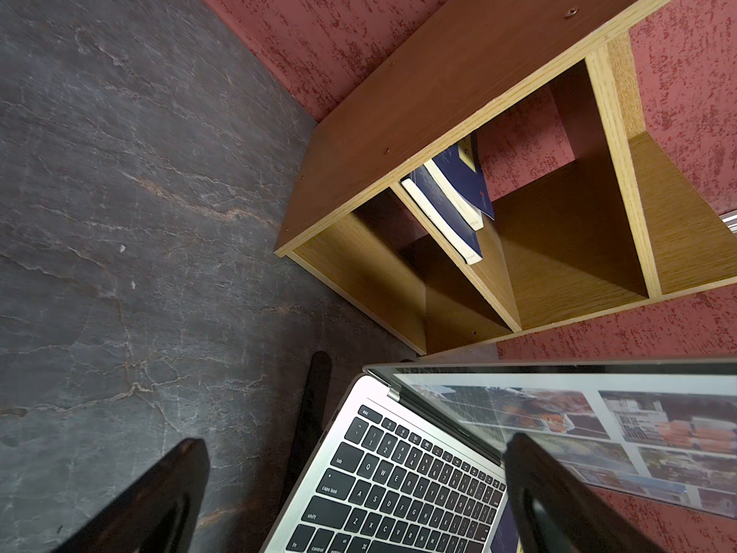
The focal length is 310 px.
1. Would the laptop lid at pixel (681, 432) remain out ahead of the end effector after it moves 4.7 cm forward?
yes
2. How much do the fingers need to go left or right to get in line with the laptop lid at pixel (681, 432)?
right by 19.5 cm
